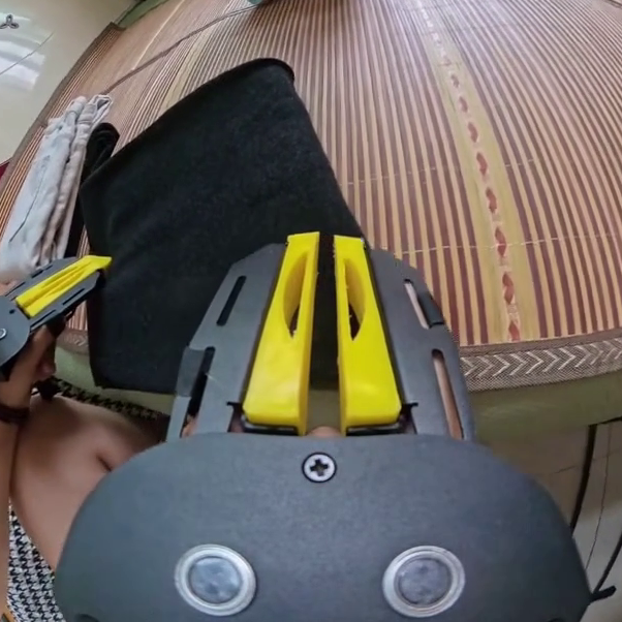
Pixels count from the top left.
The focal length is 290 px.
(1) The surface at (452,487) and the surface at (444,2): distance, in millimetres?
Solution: I'd say 533 mm.
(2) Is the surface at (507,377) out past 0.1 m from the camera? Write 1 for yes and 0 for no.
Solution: 1
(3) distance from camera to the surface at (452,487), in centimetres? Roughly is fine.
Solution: 5 cm or so.
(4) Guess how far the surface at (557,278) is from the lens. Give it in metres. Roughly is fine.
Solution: Approximately 0.17 m.
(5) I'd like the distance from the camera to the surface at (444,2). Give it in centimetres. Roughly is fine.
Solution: 23 cm from the camera.
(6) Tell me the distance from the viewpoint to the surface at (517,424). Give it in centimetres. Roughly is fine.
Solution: Around 18 cm.
